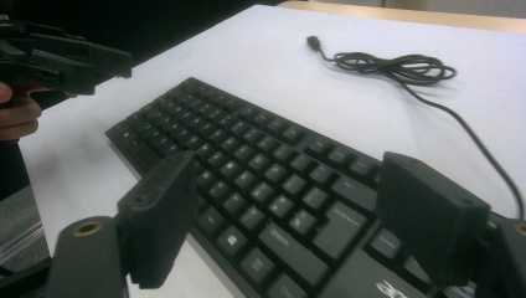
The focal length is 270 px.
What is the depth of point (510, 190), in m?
0.178
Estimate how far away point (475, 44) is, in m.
0.311
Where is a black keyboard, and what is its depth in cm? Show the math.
Pixel: (289, 232)
Edge pixels: (224, 270), (360, 152)
Apparent size = √((360 − 224)² + (270 − 152)²) = 180 px
Actual size ≈ 12.6 cm
Distance = focal length × actual size ÷ apparent size = 270 × 12.6 ÷ 180 = 18.9 cm
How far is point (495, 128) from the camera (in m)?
0.218
